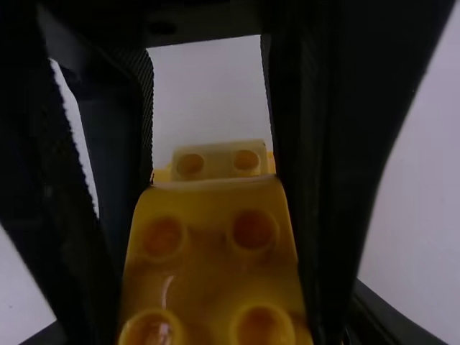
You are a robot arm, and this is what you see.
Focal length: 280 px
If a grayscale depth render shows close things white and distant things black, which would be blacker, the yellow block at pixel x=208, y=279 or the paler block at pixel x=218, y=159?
the paler block
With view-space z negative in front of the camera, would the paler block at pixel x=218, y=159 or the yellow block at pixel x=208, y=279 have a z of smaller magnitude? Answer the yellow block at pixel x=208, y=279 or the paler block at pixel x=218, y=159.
the yellow block
